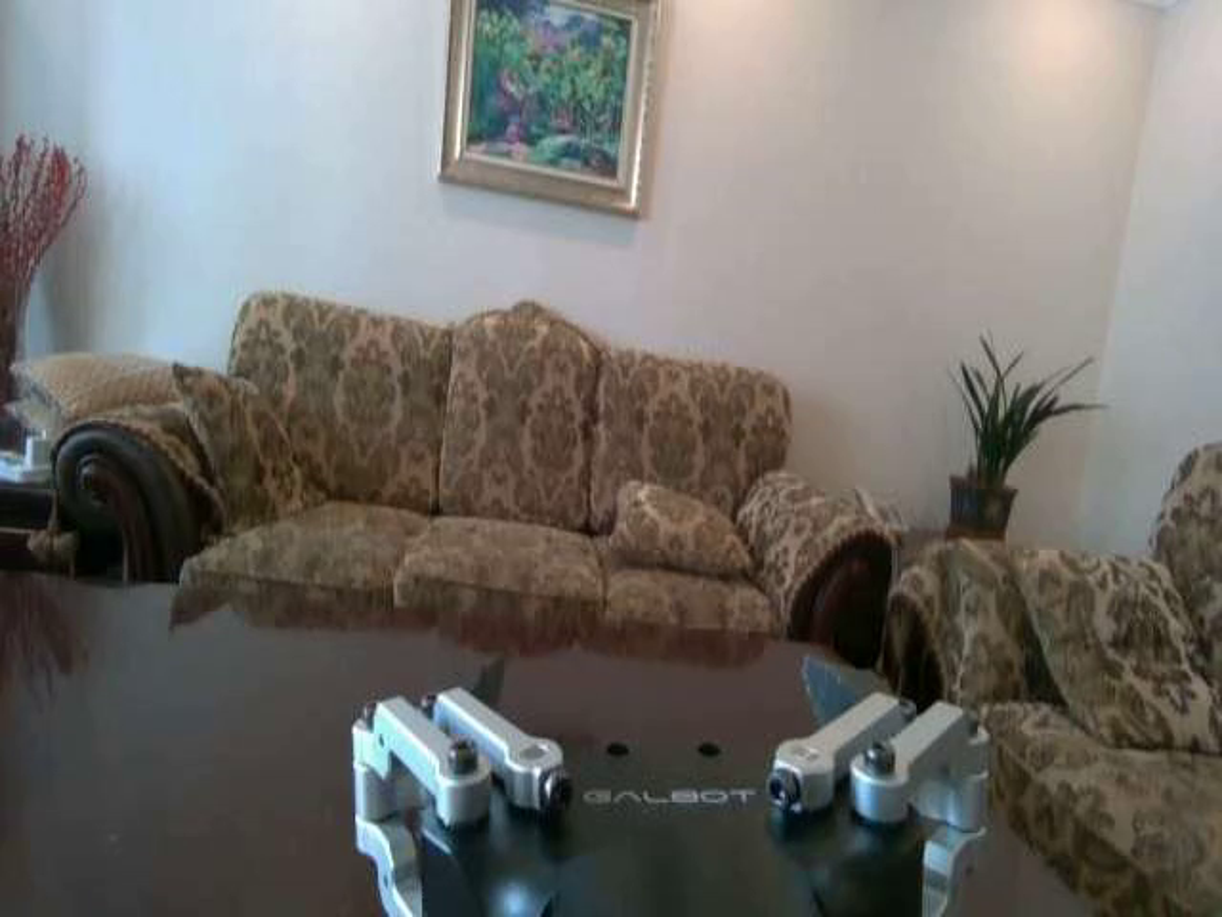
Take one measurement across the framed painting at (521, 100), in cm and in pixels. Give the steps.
Physical size ≈ 78.7 cm
Edge pixels: (447, 96), (648, 108)
Apparent size = √((648 - 447)² + (108 - 96)²) = 201 px
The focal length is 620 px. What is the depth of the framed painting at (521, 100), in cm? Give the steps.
Distance from the camera = focal length · physical size / apparent size = 620 · 78.7 / 201 = 242.8 cm
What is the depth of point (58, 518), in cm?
160.4
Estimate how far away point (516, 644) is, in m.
1.217
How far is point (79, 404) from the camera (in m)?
1.865
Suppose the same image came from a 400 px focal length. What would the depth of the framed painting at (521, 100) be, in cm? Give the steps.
Distance from the camera = focal length · physical size / apparent size = 400 · 78.7 / 201 = 156.6 cm
